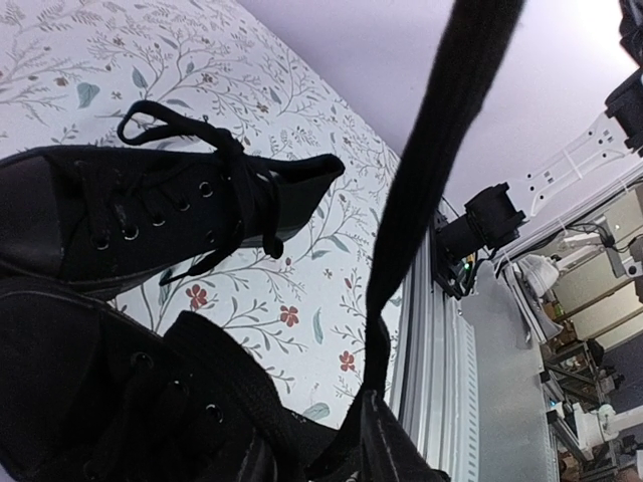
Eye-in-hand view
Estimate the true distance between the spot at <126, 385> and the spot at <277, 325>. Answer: 14.3 centimeters.
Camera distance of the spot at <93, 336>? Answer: 10.0 centimeters.
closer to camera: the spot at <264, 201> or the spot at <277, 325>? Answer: The spot at <264, 201>.
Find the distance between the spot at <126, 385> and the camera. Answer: 9.6 centimeters.
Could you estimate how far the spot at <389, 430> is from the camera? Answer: 7.2 centimeters.
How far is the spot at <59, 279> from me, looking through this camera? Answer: 11.7 centimeters.
